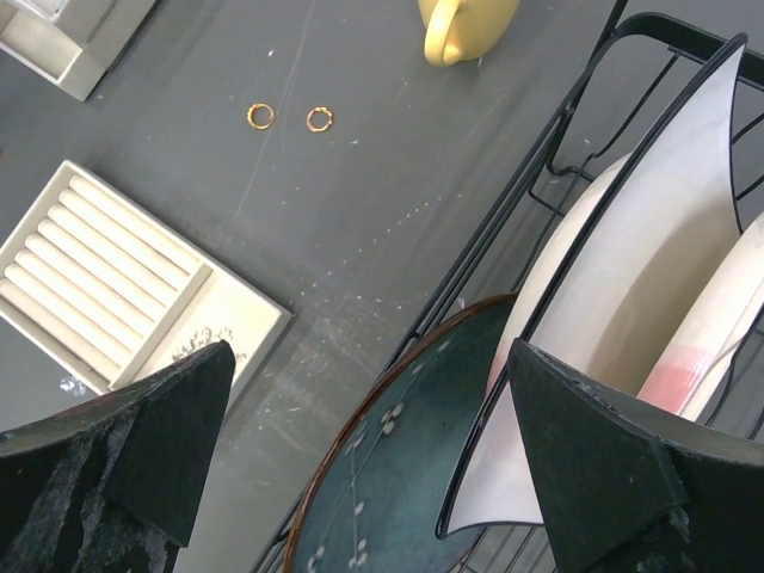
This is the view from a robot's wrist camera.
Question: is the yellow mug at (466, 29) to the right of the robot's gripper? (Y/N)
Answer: Y

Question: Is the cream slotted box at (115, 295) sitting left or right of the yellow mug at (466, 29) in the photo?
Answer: left

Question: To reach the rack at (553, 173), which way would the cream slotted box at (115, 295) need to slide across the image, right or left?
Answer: right

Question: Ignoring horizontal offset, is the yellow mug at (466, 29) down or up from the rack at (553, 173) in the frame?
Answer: up

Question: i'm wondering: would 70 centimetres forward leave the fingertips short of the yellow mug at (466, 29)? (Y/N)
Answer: N

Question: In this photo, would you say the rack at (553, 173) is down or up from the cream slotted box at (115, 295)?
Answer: up

